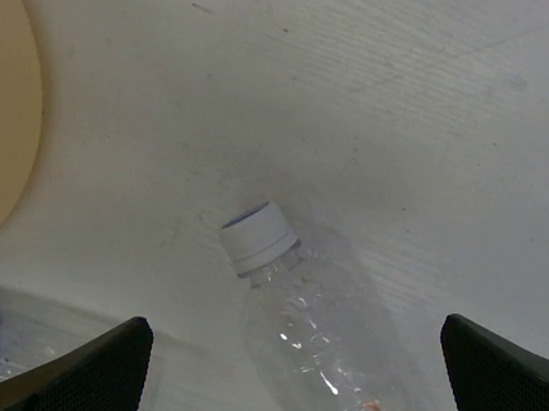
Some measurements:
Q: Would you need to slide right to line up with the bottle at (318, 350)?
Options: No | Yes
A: Yes
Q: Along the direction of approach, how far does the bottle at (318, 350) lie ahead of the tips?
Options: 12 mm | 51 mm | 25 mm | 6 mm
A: 51 mm
